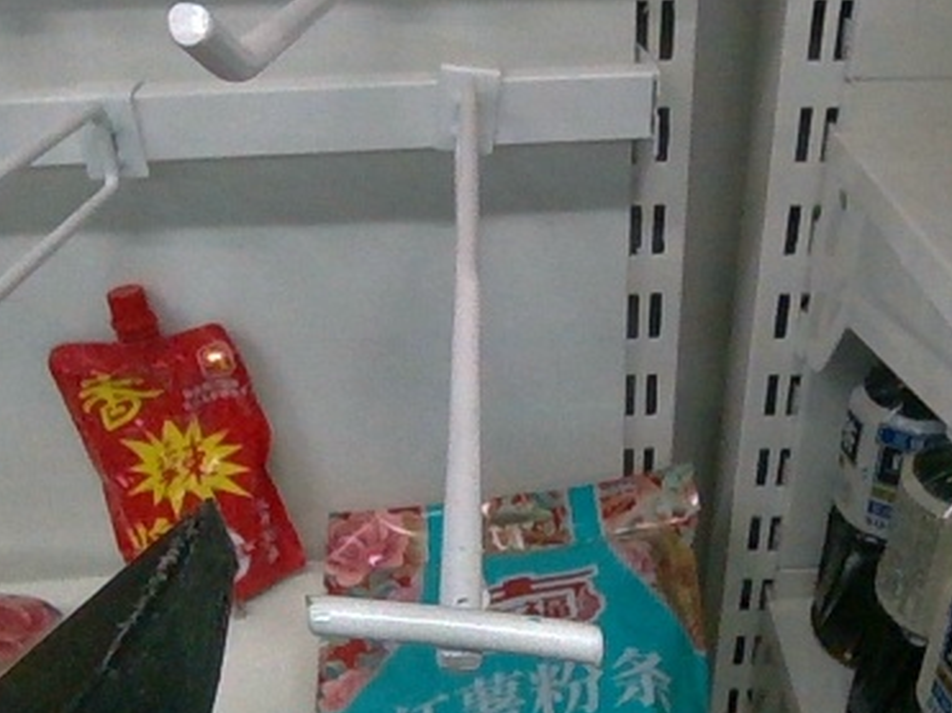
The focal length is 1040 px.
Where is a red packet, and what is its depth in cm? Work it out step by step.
Location: (165, 411)
Opposite edges: (102, 474), (262, 412)
Apparent span = sqrt((262 - 102)^2 + (474 - 412)^2) = 172 px
Physical span ≈ 8.4 cm
Depth = focal length * physical span / apparent span = 1040 * 8.4 / 172 = 50.8 cm
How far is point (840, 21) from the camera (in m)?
0.462
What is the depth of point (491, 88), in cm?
42.2
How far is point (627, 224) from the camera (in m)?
0.505
